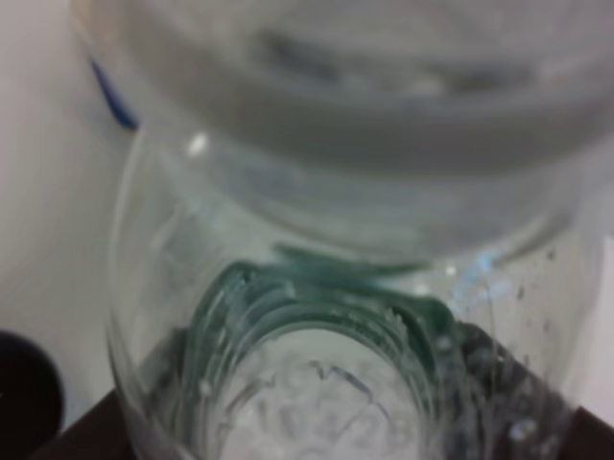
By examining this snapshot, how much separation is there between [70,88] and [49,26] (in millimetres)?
63

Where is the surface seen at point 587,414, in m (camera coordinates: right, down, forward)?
(0.046, 0.030, 0.096)

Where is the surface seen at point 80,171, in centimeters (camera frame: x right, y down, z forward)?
(-15.3, -4.3, 39.6)

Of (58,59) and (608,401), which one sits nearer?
(608,401)

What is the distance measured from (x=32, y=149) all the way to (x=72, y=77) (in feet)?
0.224

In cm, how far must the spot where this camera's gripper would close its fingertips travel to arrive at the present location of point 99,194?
31.2

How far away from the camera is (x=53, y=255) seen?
0.366 meters

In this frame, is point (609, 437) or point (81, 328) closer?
point (609, 437)

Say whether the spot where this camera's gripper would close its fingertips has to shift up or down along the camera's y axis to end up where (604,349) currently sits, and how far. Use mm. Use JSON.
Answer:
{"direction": "down", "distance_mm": 45}

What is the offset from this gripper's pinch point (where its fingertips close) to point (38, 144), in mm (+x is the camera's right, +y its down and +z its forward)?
(-187, -92, 281)

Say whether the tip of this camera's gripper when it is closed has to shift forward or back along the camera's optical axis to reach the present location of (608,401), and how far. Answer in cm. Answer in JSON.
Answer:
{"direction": "back", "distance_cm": 3.0}

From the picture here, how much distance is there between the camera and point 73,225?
378mm

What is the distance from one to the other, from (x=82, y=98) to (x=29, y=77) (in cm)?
4.2

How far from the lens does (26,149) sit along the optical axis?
0.397 m

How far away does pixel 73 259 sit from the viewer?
36.7 cm

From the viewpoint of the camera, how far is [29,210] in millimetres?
377

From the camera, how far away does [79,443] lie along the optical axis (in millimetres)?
99

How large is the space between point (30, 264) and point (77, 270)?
28 millimetres

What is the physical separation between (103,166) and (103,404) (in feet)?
1.049

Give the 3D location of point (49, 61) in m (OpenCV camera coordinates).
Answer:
(-0.189, -0.127, 0.433)

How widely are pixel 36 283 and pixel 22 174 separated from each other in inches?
3.15

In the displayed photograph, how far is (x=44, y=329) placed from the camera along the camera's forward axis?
1.127 feet

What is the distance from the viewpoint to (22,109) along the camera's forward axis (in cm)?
41.0

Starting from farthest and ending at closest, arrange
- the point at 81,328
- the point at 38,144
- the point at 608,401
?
the point at 38,144 → the point at 81,328 → the point at 608,401

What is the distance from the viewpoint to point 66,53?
43.8 cm

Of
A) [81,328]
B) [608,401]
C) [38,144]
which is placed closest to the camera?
[608,401]

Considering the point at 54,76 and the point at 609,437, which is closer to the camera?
the point at 609,437
